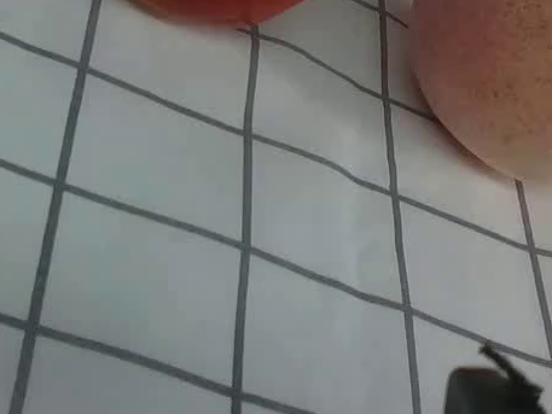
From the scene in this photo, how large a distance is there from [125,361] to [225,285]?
3.8 centimetres

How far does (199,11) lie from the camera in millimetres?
278

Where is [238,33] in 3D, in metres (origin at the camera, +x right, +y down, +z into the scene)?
(-0.011, -0.050, 0.312)

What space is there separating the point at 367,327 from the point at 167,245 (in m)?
0.056

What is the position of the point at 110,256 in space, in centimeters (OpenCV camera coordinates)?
(-3.6, 1.1, 23.9)

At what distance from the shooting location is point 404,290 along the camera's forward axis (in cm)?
28.9

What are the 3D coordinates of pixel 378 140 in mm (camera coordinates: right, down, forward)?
(30, -19, 318)

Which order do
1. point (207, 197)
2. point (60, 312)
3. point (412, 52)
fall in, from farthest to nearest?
point (412, 52), point (207, 197), point (60, 312)

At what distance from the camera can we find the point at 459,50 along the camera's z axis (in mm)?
307

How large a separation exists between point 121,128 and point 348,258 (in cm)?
6.8

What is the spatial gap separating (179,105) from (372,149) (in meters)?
0.062

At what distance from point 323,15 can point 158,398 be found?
0.508ft

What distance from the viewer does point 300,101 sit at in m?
0.309

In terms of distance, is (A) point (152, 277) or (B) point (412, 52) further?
(B) point (412, 52)

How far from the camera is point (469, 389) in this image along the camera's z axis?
0.112 meters

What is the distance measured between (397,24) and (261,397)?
159 mm

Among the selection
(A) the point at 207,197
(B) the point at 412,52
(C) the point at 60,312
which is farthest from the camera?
(B) the point at 412,52

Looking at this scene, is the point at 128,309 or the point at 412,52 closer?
the point at 128,309

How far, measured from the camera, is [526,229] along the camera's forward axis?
0.341 m

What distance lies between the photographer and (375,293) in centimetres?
28.2

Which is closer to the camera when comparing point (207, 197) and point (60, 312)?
point (60, 312)

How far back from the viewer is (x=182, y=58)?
0.294 metres

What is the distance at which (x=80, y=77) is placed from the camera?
10.55 inches
